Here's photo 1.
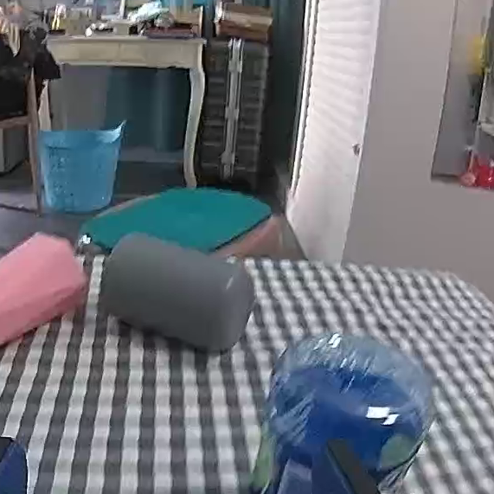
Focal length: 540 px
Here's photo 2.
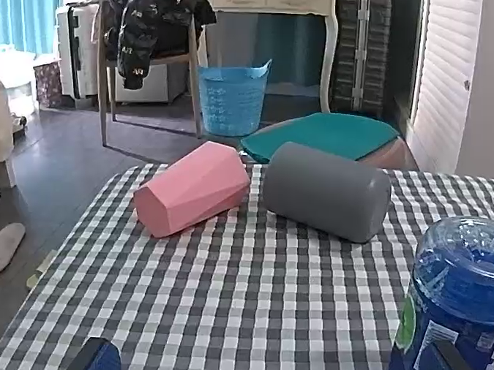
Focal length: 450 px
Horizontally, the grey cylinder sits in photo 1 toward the left.
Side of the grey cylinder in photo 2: right.
